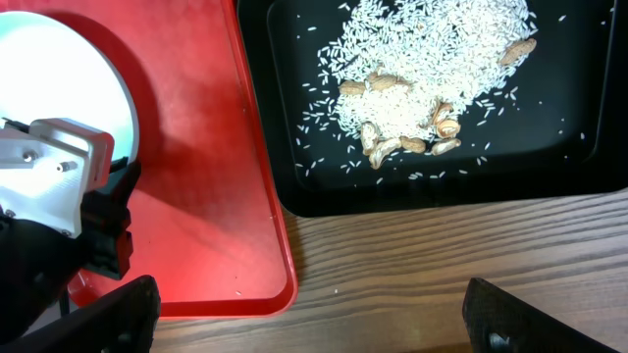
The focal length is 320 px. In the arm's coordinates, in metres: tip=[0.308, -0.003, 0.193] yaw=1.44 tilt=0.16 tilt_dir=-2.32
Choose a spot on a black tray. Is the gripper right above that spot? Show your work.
Black tray: at (546, 163)
Going straight down, the gripper lands at: (342, 142)
Offset right in the picture ≈ 0.169 m
Offset up in the picture ≈ -0.010 m
Picture right, in the arm's axes = (cos(yaw), sin(yaw)) = (cos(1.44), sin(1.44)) = (0.130, 0.991)
Picture up, in the arm's axes = (-sin(yaw), cos(yaw)) = (-0.991, 0.130)
Move = offset right × picture right + offset up × picture up = 0.169 × (0.130, 0.991) + (-0.010) × (-0.991, 0.130) = (0.032, 0.166) m
New position = tip + move = (0.308, -0.003) + (0.032, 0.166) = (0.340, 0.163) m
Distance to move = √(0.032² + 0.166²) = 0.169 m
Lined up (within 0.02 m)? 0.169 ≥ 0.02, so no
